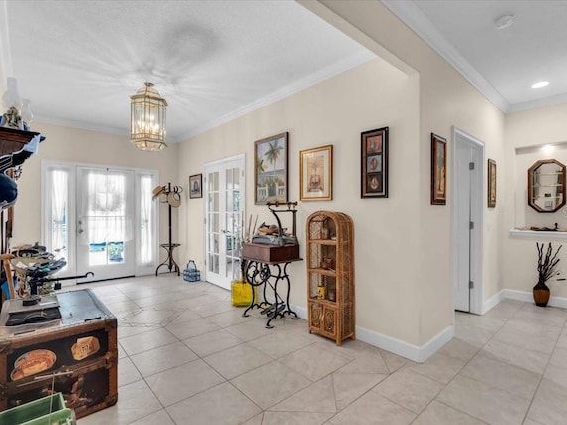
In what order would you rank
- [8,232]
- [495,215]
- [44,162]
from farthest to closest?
1. [44,162]
2. [495,215]
3. [8,232]

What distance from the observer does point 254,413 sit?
1996 mm

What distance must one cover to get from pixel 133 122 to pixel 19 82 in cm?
175

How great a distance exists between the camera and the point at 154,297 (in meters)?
4.70

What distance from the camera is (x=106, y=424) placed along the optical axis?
6.36 ft

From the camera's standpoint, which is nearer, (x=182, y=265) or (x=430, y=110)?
(x=430, y=110)

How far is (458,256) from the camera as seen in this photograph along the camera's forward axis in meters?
3.95

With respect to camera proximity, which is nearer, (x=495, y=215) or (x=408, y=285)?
(x=408, y=285)

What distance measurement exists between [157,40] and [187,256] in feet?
14.1

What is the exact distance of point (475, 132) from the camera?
3572mm

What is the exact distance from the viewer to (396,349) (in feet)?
9.02

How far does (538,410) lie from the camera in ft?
6.44

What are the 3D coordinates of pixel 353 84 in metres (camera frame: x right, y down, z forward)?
(0.70, -1.27, 3.10)

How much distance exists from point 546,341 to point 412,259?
1.70 metres

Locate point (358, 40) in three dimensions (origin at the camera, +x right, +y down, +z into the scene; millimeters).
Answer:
(516, -1184, 2146)

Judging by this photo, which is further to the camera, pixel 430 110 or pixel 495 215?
pixel 495 215

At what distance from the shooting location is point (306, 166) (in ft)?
11.8

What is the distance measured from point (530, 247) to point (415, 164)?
2.95 m

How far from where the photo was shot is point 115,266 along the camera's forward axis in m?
5.95

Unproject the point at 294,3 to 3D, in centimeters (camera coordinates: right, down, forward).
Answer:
(8, -152, 229)

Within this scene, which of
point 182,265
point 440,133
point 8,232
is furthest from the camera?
point 182,265

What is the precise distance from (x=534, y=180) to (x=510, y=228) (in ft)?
2.39

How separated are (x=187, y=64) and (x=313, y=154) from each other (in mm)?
1588
